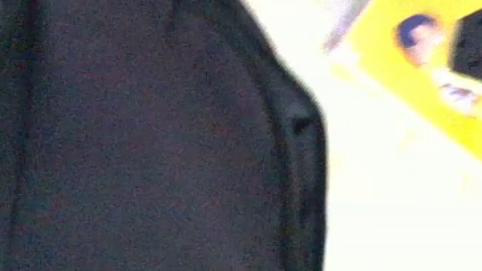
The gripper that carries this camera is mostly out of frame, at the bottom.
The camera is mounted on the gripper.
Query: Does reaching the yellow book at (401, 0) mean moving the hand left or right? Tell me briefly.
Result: Right.
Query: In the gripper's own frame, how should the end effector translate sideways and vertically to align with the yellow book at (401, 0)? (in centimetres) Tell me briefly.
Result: Go 16.5 cm to the right and 5.4 cm down.
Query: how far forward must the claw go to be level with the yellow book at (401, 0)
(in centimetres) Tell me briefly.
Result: The yellow book at (401, 0) is 33.1 cm ahead.
